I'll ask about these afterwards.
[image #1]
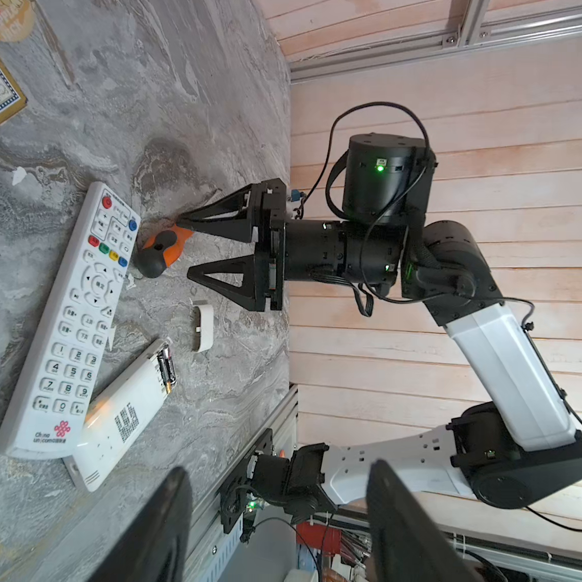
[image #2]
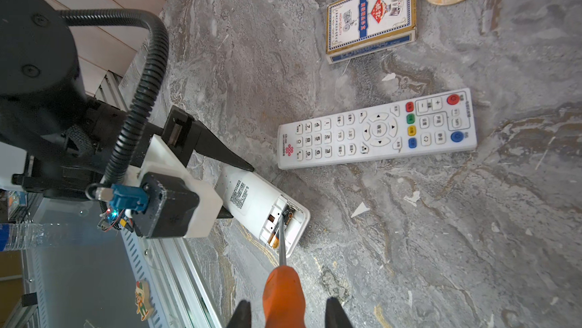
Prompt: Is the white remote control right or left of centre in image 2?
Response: Right.

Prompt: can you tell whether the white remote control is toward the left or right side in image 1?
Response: Left.

